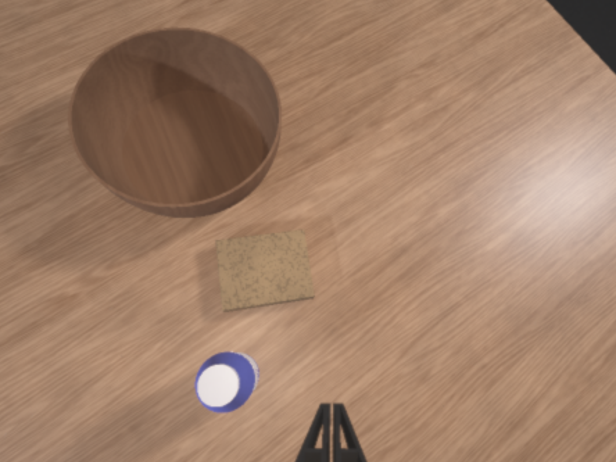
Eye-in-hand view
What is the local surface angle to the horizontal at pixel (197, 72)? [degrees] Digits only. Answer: 69
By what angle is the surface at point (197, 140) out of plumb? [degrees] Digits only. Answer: 90
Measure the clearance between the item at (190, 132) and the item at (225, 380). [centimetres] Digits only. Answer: 14.5
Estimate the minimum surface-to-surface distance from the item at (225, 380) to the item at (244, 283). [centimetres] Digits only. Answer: 4.5
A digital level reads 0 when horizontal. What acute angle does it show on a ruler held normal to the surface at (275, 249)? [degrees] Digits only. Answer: 90
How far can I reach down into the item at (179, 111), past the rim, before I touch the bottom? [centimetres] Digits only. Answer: 8.3
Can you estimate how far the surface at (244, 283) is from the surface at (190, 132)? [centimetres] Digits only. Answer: 20.8
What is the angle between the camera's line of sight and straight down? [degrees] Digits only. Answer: 17
